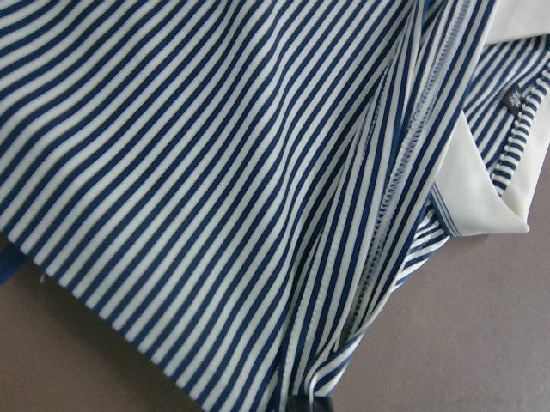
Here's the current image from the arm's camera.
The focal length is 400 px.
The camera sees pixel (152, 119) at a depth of 18 cm.
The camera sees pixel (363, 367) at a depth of 21 cm.
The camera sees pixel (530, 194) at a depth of 23 cm.
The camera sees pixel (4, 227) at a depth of 16 cm.
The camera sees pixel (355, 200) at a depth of 18 cm.
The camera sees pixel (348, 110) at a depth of 20 cm.
